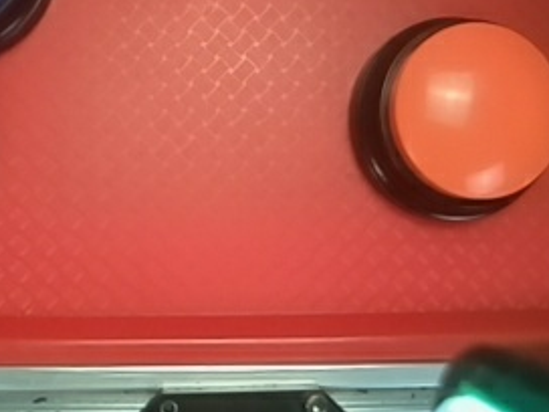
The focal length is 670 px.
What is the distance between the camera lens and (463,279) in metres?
0.305

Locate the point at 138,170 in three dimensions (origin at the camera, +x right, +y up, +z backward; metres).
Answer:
(-0.058, 0.015, -0.286)

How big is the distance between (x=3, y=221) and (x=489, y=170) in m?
0.202

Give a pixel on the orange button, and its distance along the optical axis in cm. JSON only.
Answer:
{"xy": [479, 116], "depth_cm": 27.6}

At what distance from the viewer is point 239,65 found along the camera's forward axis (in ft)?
0.971

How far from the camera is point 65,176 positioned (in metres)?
0.281

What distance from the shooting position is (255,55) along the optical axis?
298 millimetres

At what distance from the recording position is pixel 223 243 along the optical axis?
0.290 m

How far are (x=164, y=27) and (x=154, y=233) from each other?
0.091m

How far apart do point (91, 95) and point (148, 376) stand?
0.406ft

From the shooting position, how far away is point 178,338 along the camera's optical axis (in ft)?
0.895

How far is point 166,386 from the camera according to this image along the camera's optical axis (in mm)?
278

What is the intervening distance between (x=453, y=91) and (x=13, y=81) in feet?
0.605

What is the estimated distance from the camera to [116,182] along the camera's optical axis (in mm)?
284

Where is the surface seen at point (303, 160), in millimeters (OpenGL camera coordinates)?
(13, 20, -297)
